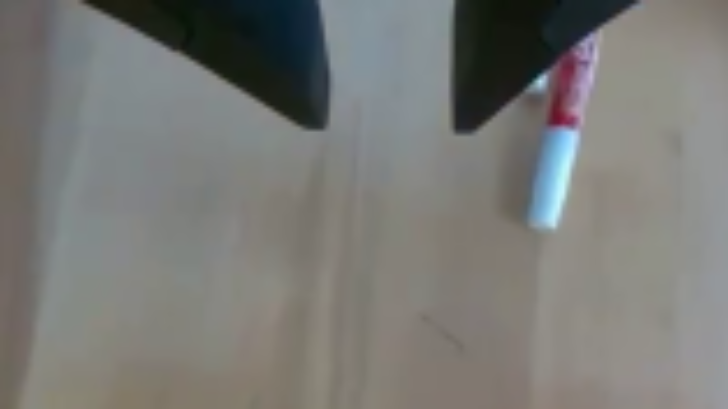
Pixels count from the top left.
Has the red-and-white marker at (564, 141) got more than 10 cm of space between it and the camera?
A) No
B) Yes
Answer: B
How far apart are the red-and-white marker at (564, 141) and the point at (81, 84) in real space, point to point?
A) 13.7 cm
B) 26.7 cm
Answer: A
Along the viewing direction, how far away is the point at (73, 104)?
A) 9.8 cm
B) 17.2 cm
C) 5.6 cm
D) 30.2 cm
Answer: B
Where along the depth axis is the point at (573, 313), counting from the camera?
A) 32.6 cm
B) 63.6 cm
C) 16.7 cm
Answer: C
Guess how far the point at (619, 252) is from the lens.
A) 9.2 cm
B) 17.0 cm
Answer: B
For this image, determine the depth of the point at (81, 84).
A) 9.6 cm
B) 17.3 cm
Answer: B
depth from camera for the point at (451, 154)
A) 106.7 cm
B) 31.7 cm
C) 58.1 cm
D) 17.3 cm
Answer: D
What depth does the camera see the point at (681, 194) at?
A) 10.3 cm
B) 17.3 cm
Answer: B
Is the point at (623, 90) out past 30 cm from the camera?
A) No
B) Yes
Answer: A
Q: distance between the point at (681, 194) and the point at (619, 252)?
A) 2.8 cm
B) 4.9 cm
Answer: A
